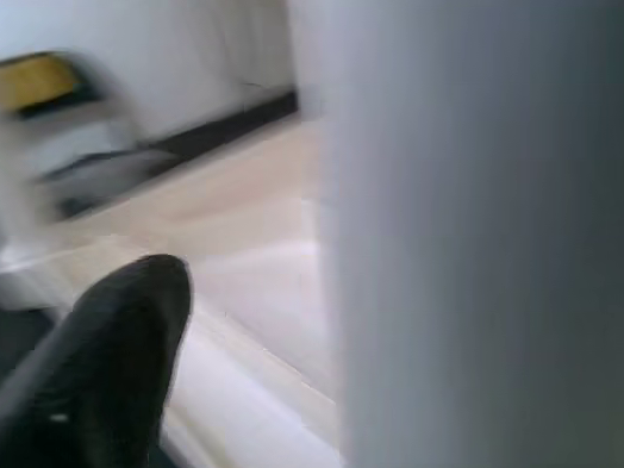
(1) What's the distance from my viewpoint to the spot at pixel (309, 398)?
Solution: It's 21.4 cm away.
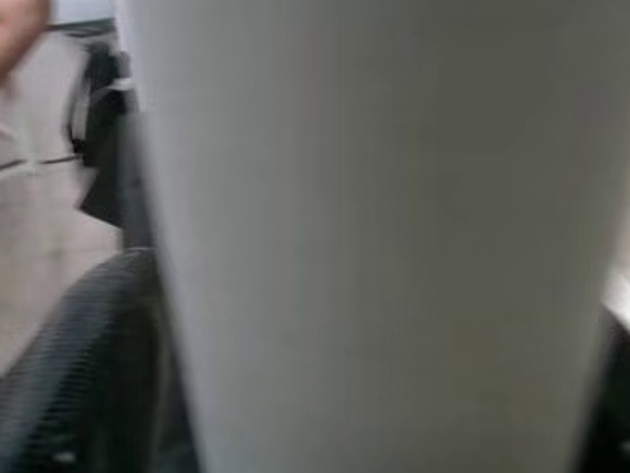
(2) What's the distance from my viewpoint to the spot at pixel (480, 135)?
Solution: It's 5.0 cm away.
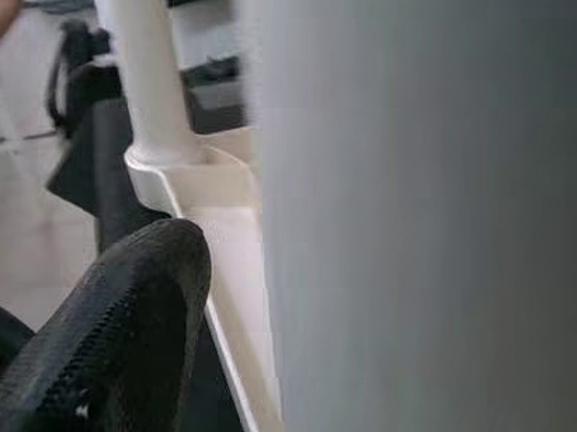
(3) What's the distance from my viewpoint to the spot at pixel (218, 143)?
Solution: It's 38.0 cm away.
